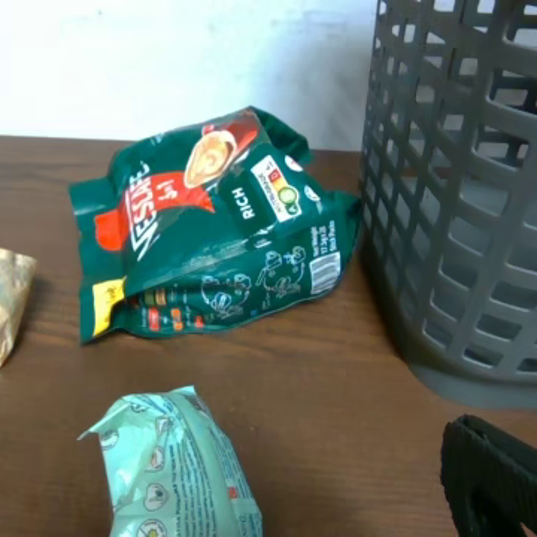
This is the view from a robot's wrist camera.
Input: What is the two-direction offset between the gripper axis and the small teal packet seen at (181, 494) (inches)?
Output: Left by 0.4 in; down by 4.0 in.
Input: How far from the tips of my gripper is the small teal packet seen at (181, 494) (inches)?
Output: 4.8 in.
